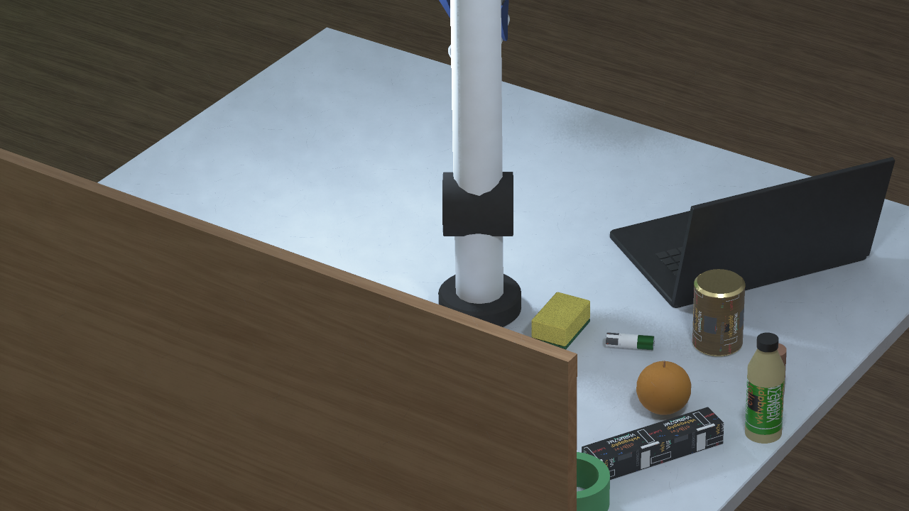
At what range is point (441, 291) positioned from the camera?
4.31 meters

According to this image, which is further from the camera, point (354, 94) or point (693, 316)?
point (354, 94)

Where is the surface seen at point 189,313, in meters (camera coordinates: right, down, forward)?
(-0.340, 0.074, 3.708)

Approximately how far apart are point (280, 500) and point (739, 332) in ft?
2.62

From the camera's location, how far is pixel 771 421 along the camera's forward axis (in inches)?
157.95

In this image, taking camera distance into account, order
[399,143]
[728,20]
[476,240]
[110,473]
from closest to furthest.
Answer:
[110,473]
[476,240]
[399,143]
[728,20]

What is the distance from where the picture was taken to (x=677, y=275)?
4.27m

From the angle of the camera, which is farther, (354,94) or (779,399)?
(354,94)

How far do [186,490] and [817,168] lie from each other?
2778 millimetres

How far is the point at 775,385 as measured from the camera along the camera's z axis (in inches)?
156.73

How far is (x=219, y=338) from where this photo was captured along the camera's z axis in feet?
12.13

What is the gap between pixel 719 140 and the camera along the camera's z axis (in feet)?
21.21

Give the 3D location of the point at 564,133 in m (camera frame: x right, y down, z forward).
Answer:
(0.183, -0.203, 4.772)

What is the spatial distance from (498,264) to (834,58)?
269.5cm

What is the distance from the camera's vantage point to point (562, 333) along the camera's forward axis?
4.22 metres

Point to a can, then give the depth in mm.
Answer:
[718, 312], 4167 mm

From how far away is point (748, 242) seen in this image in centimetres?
427.6

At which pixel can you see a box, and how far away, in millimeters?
(658, 442), 3974 millimeters

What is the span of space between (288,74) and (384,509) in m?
1.45
